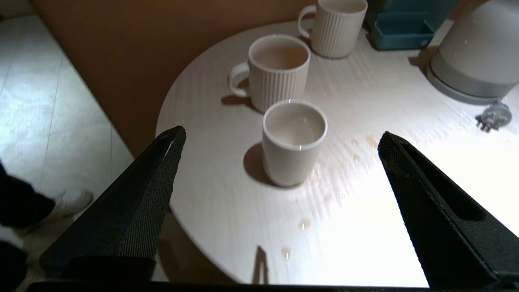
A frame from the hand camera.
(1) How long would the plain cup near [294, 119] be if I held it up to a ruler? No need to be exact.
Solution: 114mm
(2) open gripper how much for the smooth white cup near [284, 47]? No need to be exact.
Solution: 111mm
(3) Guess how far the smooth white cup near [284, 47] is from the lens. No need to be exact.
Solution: 426mm
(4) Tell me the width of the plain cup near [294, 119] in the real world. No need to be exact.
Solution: 68mm
